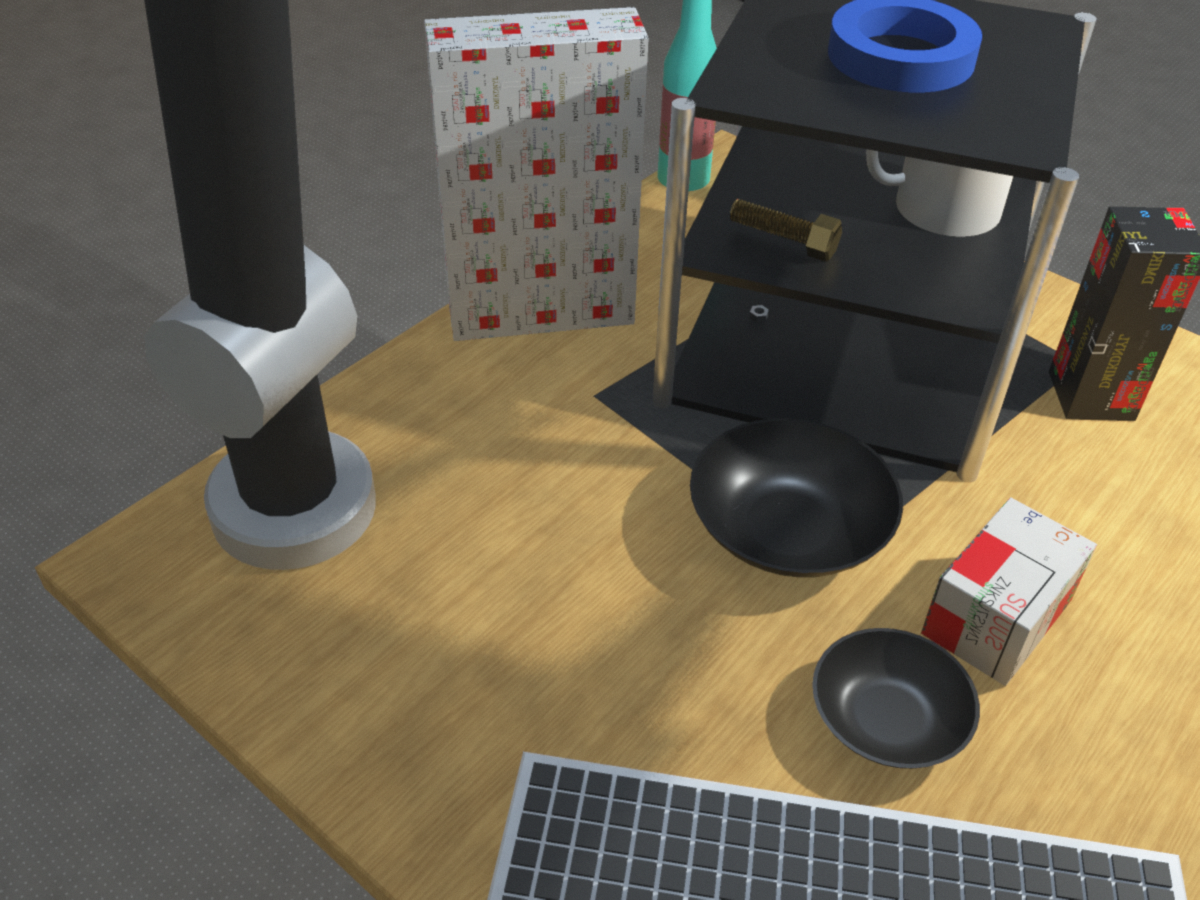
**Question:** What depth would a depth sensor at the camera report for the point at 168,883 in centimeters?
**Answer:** 156.0 centimeters.

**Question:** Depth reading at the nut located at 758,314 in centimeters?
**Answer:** 117.3 centimeters.

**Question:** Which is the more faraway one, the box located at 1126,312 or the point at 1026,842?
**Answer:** The box located at 1126,312.

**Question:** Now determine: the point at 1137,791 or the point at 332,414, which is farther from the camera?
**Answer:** The point at 332,414.

